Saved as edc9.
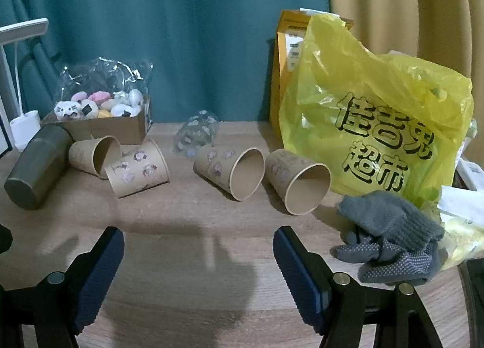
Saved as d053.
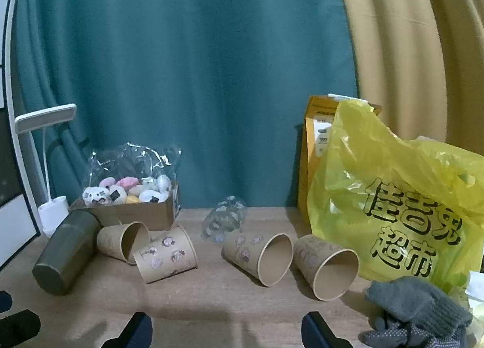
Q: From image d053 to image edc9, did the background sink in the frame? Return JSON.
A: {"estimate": "no"}
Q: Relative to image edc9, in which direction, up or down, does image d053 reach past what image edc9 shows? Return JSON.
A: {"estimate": "up"}
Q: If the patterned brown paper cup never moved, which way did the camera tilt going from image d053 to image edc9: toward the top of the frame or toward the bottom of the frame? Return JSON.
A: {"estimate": "toward the bottom of the frame"}
